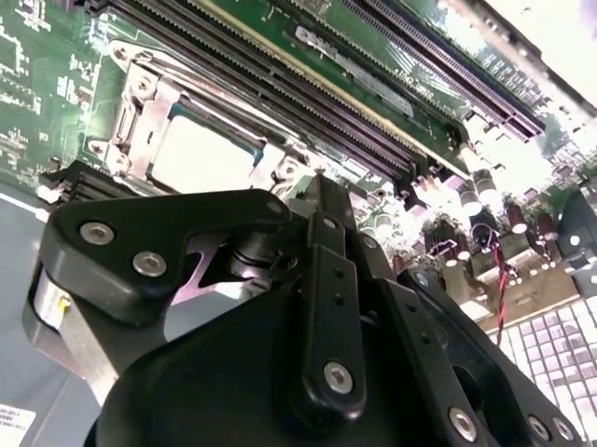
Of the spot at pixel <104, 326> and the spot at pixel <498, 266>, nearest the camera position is the spot at pixel <104, 326>.
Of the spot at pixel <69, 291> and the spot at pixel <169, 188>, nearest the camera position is the spot at pixel <69, 291>.
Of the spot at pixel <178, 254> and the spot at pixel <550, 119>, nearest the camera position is the spot at pixel <178, 254>.
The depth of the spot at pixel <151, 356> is 0.062 m.
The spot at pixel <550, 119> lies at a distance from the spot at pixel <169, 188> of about 0.169 m.
